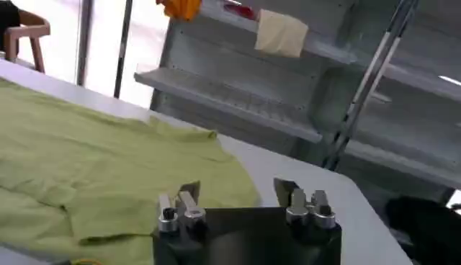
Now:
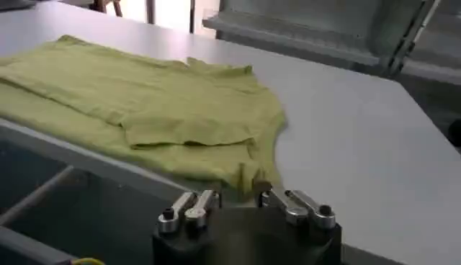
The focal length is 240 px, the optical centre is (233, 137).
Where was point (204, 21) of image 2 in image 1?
[138, 76]
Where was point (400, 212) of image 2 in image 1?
out of view
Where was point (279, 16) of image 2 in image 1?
[224, 80]
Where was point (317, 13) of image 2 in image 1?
[261, 82]
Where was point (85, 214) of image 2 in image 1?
out of view
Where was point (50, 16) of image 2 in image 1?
out of view
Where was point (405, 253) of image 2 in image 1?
out of view
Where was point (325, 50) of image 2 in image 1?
[269, 121]
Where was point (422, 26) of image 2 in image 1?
[361, 110]
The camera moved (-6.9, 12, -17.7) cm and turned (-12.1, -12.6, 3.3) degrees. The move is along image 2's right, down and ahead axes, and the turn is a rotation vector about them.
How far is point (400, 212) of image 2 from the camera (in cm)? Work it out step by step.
In image 1: out of view, so can't triangulate
Depth ≈ 27.7 cm
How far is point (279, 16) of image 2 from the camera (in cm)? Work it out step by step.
In image 1: (224, 80)
Lens distortion: small
With the camera's turn undone = (224, 80) rotated by (12.1, 12.6, -3.3) degrees = (274, 20)
Disparity in x = 274 − 279 = -5 px, too small to triangulate
Depth ≈ 146.5 cm
